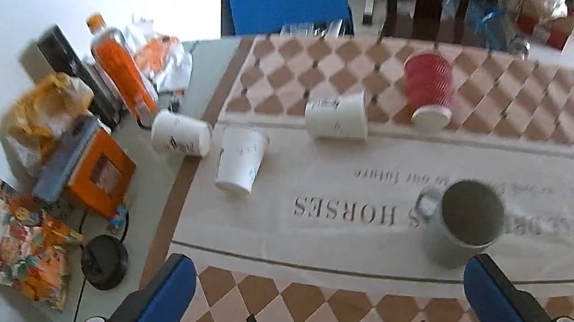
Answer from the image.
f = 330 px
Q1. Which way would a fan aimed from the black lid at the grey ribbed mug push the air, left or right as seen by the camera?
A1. right

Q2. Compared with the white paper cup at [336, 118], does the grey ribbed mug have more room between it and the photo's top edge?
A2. yes

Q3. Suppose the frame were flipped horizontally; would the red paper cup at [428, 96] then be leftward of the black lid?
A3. yes

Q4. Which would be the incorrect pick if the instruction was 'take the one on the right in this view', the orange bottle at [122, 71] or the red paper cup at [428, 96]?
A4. the orange bottle

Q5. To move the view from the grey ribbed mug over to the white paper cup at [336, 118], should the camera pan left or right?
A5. left

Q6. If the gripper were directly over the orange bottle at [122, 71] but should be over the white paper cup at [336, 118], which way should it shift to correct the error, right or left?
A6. right

